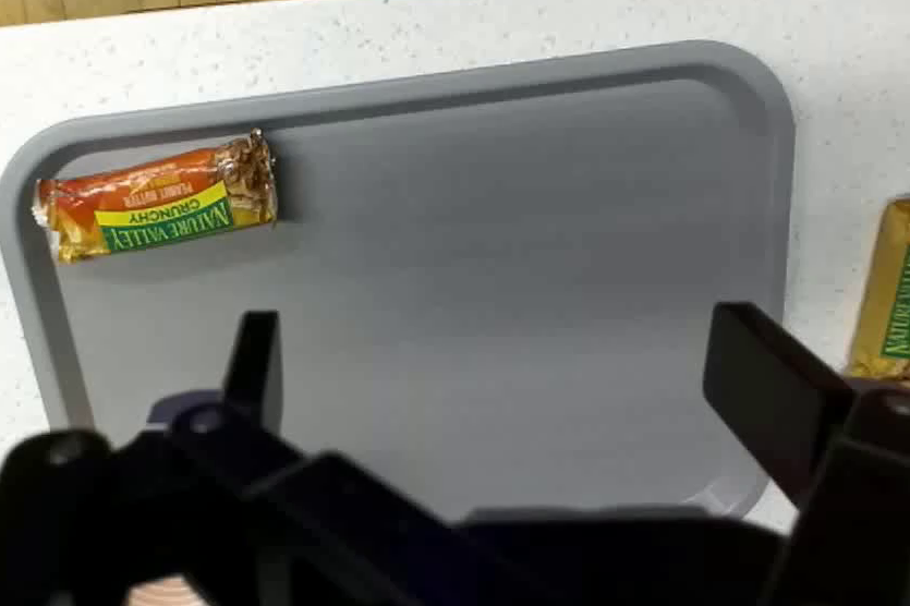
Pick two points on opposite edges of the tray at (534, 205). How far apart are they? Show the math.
Real span ≈ 41.4 cm
Edge pixels: (15, 293), (784, 275)
Span in pixels = √((784 − 15)² + (293 − 275)²) = 769 px
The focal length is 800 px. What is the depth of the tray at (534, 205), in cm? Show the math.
Distance = focal length × real span / span in pixels = 800 × 41.4 / 769 = 43.1 cm
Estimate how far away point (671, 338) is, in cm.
46.1
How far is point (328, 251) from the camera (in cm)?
43.6
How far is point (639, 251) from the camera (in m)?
0.442
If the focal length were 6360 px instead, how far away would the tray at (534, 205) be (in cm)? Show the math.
Distance = focal length × real span / span in pixels = 6360 × 41.4 / 769 = 342.4 cm
